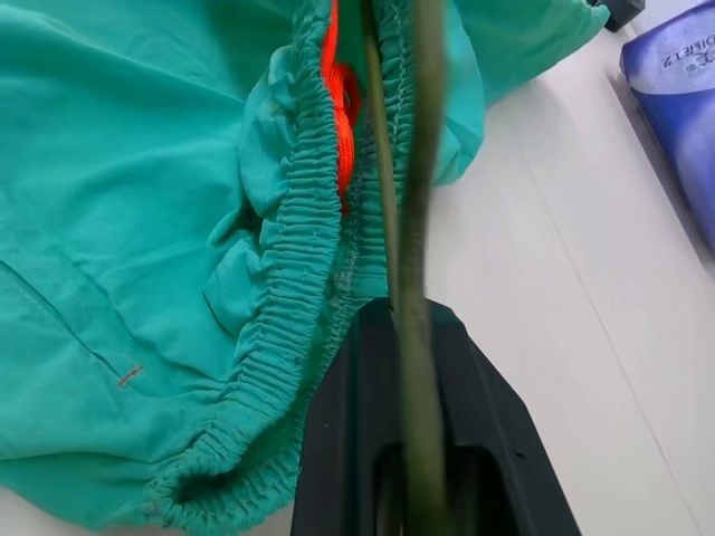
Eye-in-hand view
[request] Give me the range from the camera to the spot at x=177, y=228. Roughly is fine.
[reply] approximately 6 in
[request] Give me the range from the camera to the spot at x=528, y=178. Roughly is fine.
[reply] approximately 12 in
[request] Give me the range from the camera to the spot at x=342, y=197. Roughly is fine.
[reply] approximately 4 in
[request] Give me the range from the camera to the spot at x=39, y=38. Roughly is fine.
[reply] approximately 6 in
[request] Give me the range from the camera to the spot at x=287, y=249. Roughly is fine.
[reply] approximately 4 in
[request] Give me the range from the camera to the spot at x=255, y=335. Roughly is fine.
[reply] approximately 4 in
